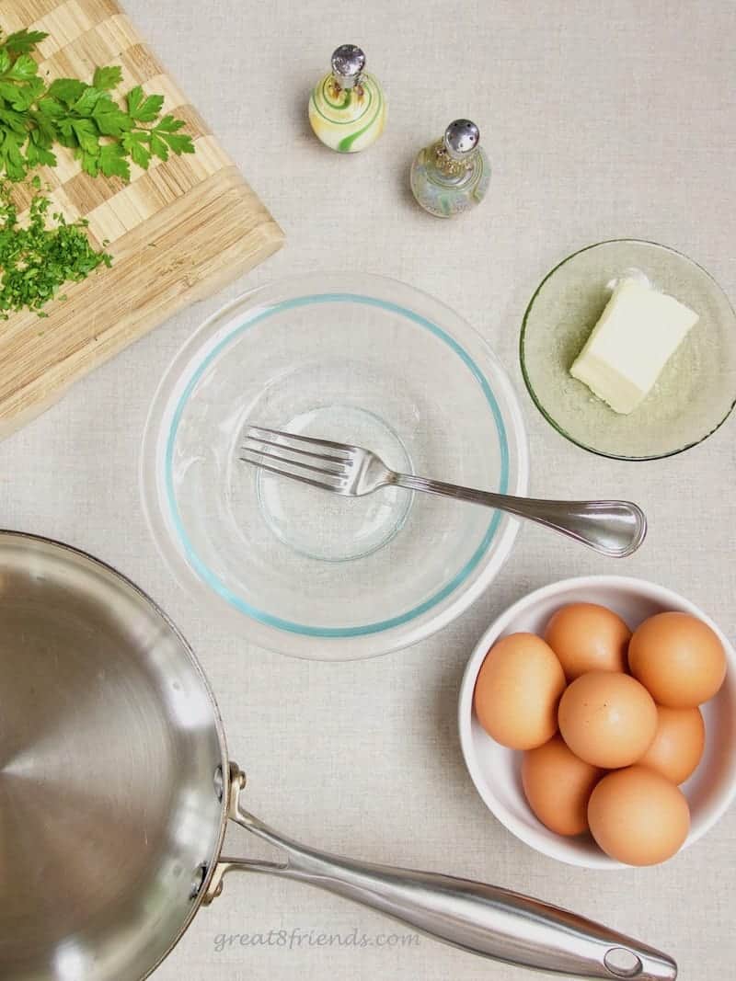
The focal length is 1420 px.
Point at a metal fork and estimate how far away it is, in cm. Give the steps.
Position in the image: (373, 473)
Edges: (244, 443), (644, 535)
Span in the image = √((644 - 244)² + (535 - 443)²) = 410 px
Real span ≈ 19.5 cm
Depth = focal length · real span / span in the image = 1420 · 19.5 / 410 = 67.5 cm
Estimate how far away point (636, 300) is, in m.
0.669
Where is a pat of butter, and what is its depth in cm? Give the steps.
Position in the image: (632, 343)
Edges: (599, 397), (663, 293)
Span in the image = √((663 - 599)² + (397 - 293)²) = 122 px
Real span ≈ 5.8 cm
Depth = focal length · real span / span in the image = 1420 · 5.8 / 122 = 67.5 cm
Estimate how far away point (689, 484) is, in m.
0.698
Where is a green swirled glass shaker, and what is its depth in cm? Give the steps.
Position in the image: (348, 103)
Edges: (348, 44), (348, 152)
Span in the image = 152 - 44 = 108 px
Real span ≈ 5.1 cm
Depth = focal length · real span / span in the image = 1420 · 5.1 / 108 = 67.1 cm
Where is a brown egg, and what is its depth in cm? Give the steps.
Position in the image: (519, 691)
Edges: (516, 748), (523, 633)
Span in the image = √((523 - 516)² + (748 - 633)²) = 115 px
Real span ≈ 5.1 cm
Depth = focal length · real span / span in the image = 1420 · 5.1 / 115 = 63.0 cm
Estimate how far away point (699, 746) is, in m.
0.647
